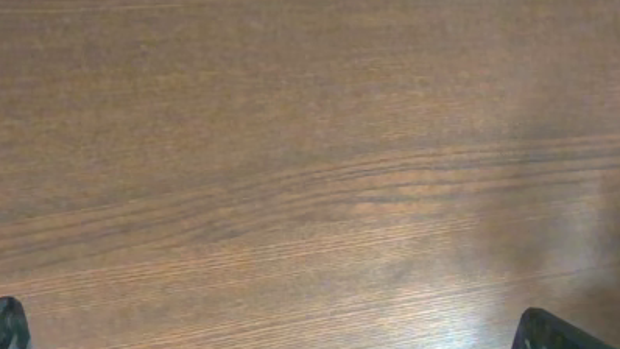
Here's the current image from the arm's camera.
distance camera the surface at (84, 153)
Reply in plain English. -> In camera coordinates, the surface at (84, 153) has a depth of 33.0 cm.
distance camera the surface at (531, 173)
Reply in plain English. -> In camera coordinates, the surface at (531, 173) has a depth of 40.5 cm.
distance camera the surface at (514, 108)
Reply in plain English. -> In camera coordinates, the surface at (514, 108) has a depth of 40.9 cm.
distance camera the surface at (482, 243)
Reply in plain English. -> In camera coordinates, the surface at (482, 243) has a depth of 38.7 cm.
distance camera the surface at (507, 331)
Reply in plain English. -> In camera coordinates, the surface at (507, 331) has a depth of 38.2 cm.
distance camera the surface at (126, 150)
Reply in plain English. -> In camera coordinates, the surface at (126, 150) has a depth of 33.7 cm.
